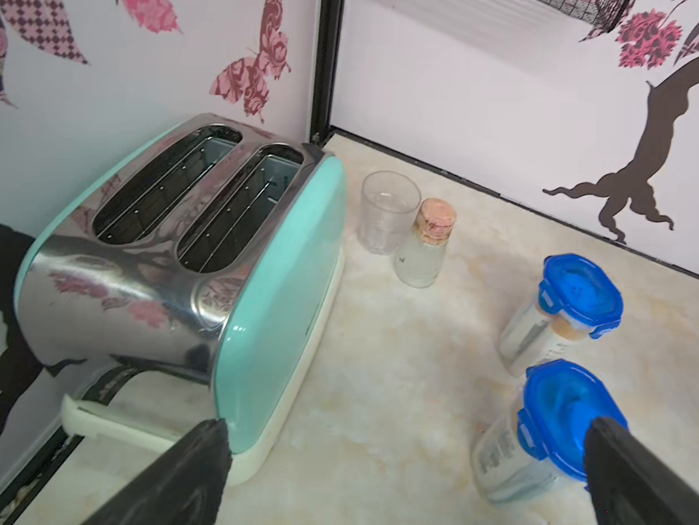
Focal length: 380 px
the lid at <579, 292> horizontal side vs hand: right
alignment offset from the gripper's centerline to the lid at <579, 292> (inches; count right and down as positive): (7.3, 5.7)
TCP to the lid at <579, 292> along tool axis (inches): 10.2
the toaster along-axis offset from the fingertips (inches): 5.7
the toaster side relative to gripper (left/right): left
